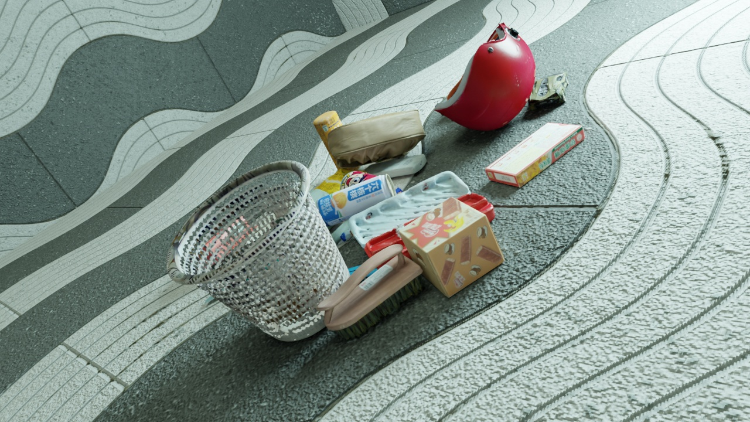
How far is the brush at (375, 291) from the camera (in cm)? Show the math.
Edge pixels: (327, 328), (412, 260)
Real size across the view ≈ 14.6 cm
Size in pixels = √((412 - 327)² + (328 - 260)²) = 109 px
Focal length ≈ 540 px
Distance = focal length · real size / size in pixels = 540 · 14.6 / 109 = 72.3 cm
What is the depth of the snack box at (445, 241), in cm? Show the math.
Edge pixels: (415, 263), (487, 217)
Real size across the view ≈ 11.4 cm
Size in pixels = √((487 - 415)² + (263 - 217)²) = 85 px
Distance = focal length · real size / size in pixels = 540 · 11.4 / 85 = 72.4 cm
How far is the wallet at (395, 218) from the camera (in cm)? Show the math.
Edge pixels: (351, 231), (433, 190)
Real size across the view ≈ 15.9 cm
Size in pixels = √((433 - 351)² + (231 - 190)²) = 92 px
Distance = focal length · real size / size in pixels = 540 · 15.9 / 92 = 93.3 cm
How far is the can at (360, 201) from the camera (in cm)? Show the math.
Edge pixels: (320, 214), (392, 183)
Real size across the view ≈ 13.8 cm
Size in pixels = √((392 - 320)² + (214 - 183)²) = 78 px
Distance = focal length · real size / size in pixels = 540 · 13.8 / 78 = 95.5 cm
